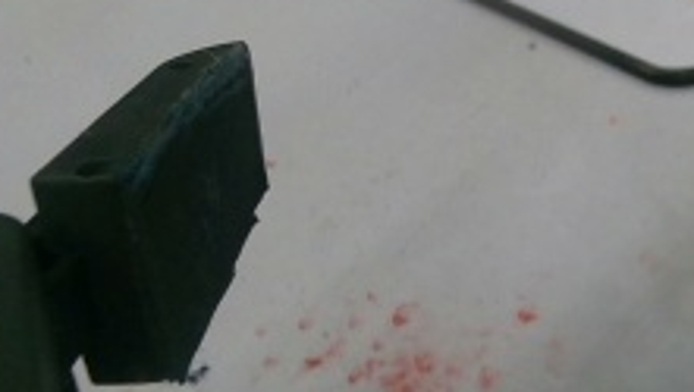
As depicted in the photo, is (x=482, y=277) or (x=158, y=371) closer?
(x=158, y=371)

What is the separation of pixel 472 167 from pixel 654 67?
62 millimetres

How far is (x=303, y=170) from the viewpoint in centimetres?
22.0

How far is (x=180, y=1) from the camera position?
1.015 feet

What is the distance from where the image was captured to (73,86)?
11.66 inches

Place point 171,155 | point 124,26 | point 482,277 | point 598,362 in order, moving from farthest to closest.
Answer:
point 124,26, point 482,277, point 598,362, point 171,155

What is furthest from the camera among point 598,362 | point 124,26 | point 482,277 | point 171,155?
point 124,26

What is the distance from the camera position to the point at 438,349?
6.61 inches

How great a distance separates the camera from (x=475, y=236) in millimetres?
182

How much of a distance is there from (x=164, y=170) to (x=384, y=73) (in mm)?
159

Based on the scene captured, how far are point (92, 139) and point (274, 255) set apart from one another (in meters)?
0.121

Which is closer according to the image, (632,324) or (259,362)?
(632,324)

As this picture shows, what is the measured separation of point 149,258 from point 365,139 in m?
0.142

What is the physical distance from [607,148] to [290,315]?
0.320ft

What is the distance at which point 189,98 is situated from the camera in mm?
93

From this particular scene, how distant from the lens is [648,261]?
6.26 inches

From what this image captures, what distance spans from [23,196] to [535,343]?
18.9 centimetres

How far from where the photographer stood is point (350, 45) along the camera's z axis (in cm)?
25.0

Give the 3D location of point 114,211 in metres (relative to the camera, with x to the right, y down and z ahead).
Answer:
(-0.024, 0.001, 0.077)

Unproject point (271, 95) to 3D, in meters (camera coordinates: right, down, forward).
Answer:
(-0.026, -0.036, 0.248)

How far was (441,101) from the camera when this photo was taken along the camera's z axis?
0.216 meters

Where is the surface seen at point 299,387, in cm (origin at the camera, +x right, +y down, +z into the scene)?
(-1.0, 4.6, 17.6)

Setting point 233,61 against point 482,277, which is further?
point 482,277
